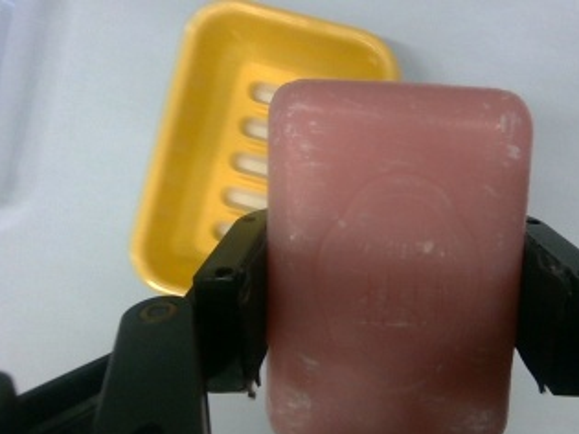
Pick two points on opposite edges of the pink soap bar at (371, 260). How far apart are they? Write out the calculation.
Actual size ~ 4.5 cm
Edges: (268, 260), (520, 262)
Apparent size = sqrt((520 - 268)**2 + (262 - 260)**2) = 252 px
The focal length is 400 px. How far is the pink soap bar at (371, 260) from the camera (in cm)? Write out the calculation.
Distance = focal length * actual size / apparent size = 400 * 4.5 / 252 = 7.1 cm
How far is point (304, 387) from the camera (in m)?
0.073
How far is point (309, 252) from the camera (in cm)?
6.9
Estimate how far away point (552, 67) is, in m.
0.199
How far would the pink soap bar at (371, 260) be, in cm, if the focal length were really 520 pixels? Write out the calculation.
Distance = focal length * actual size / apparent size = 520 * 4.5 / 252 = 9.3 cm
